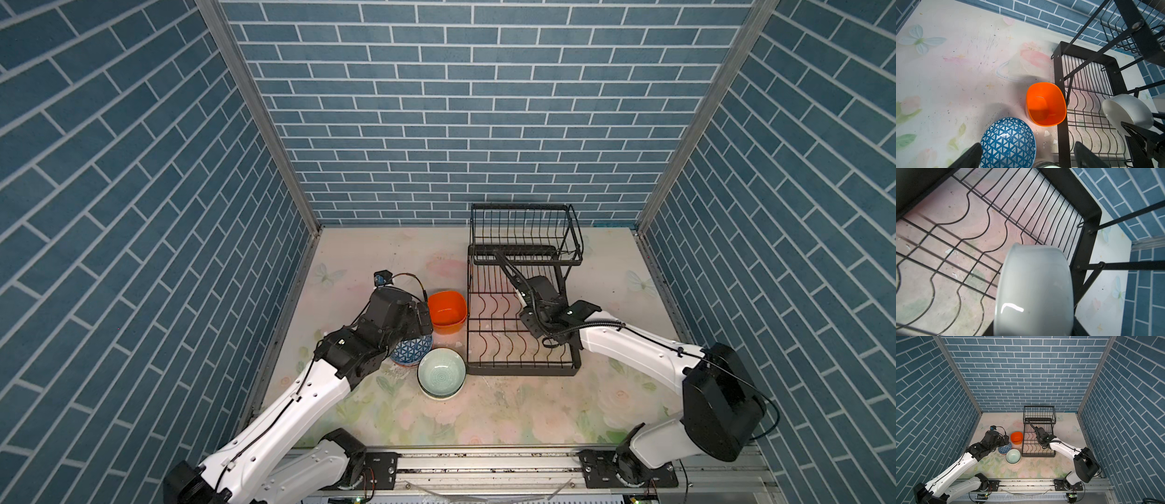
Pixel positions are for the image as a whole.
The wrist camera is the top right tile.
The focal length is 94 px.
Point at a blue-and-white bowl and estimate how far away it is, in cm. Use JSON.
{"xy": [1008, 142], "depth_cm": 24.2}
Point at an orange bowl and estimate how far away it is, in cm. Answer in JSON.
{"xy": [1045, 104], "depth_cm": 33.2}
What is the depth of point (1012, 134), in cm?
24.8
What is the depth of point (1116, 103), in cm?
25.2
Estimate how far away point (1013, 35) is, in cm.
40.4
